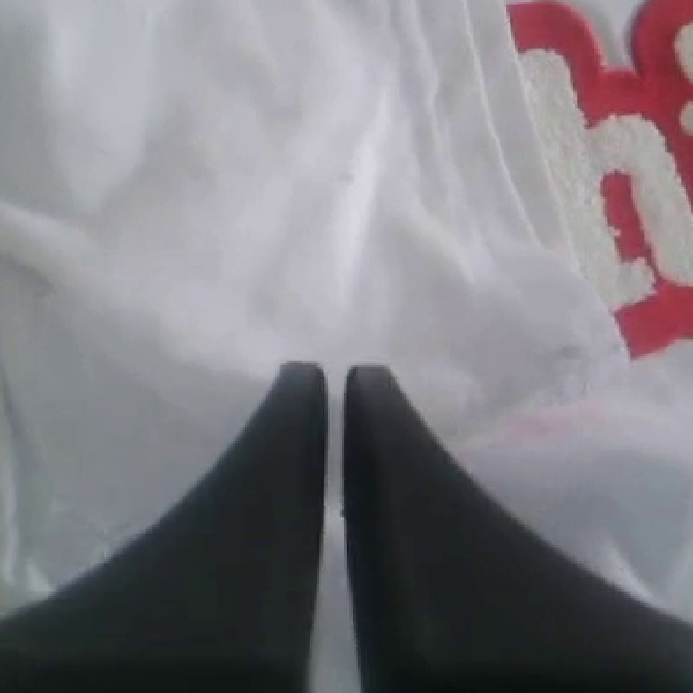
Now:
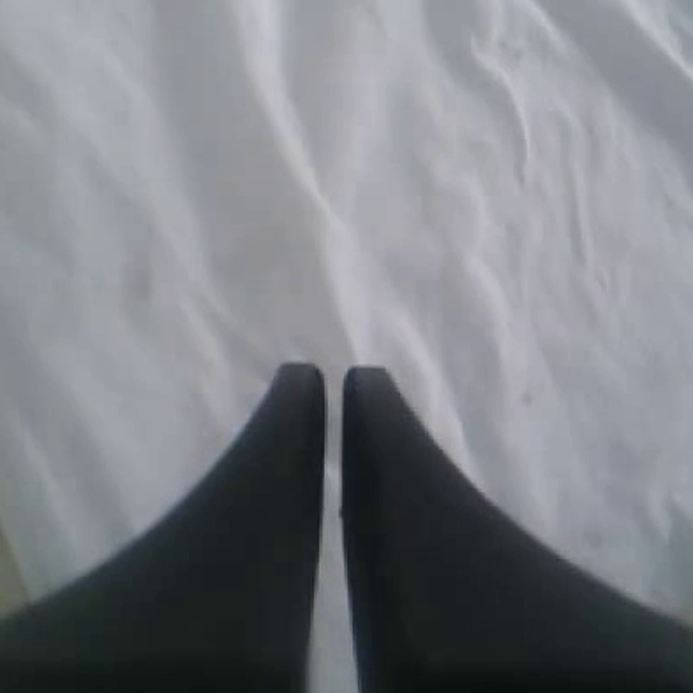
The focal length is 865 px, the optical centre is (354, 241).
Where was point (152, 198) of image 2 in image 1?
out of view
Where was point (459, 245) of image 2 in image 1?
out of view
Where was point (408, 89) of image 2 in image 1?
out of view
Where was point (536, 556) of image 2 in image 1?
on the gripper
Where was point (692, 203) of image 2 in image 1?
out of view
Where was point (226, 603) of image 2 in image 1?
on the gripper
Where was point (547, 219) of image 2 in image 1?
out of view
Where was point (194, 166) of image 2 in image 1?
out of view
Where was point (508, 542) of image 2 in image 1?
on the gripper
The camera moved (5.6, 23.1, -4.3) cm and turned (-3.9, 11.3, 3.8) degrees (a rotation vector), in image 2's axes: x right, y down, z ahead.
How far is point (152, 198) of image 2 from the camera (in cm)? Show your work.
Same point in image 1: out of view, so can't triangulate
Depth by eye ≈ 21.4 cm
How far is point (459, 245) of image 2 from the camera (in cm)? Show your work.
Same point in image 1: out of view, so can't triangulate
Depth by eye ≈ 26.2 cm
